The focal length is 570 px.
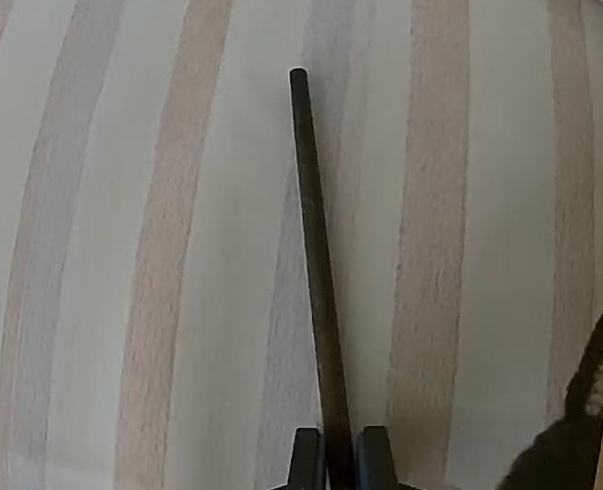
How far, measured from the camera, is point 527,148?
122 mm

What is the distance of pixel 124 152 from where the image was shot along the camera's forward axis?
0.133m

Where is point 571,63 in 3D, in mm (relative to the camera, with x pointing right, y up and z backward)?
(66, 46, -124)

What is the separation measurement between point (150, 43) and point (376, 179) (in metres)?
0.069

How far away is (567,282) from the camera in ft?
0.378

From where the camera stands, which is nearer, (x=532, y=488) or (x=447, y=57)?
(x=532, y=488)

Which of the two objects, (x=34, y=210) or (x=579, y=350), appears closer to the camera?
(x=579, y=350)

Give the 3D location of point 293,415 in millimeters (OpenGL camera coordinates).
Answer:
(-2, -36, -116)

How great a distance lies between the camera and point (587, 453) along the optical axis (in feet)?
0.351

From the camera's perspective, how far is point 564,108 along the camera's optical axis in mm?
122

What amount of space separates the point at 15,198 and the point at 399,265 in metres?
0.098

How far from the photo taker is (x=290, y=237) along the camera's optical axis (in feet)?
0.406

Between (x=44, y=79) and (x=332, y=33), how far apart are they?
78mm

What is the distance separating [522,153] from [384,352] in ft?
0.181

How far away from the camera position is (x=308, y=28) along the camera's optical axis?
13.4 centimetres

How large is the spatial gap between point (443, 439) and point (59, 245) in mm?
100

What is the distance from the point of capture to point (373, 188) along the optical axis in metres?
0.124

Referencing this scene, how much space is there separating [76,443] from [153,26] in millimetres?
106

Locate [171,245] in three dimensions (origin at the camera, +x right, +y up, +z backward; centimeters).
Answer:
(-2.9, 0.0, -12.6)

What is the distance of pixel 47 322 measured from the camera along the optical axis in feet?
0.414

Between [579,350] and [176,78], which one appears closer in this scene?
[579,350]
